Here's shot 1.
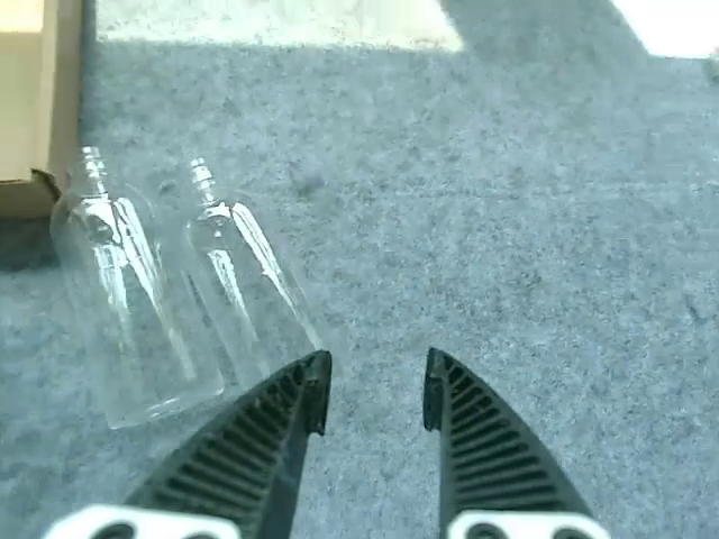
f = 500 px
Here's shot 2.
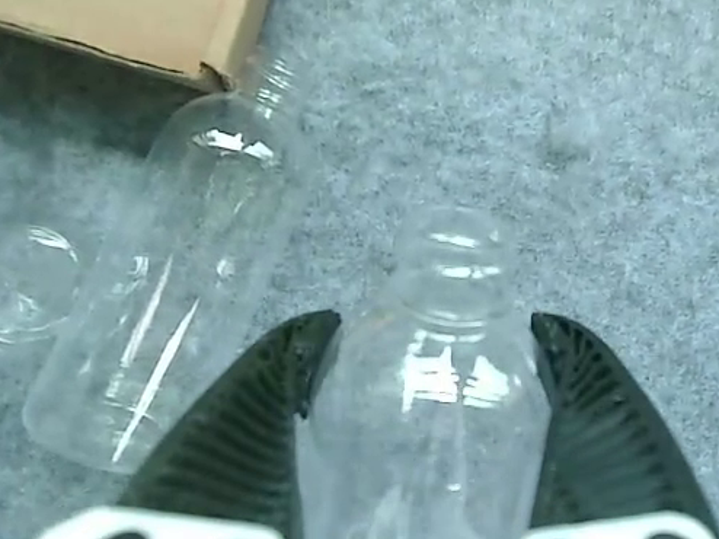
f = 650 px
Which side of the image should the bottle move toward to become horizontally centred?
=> right
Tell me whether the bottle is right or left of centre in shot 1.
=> left
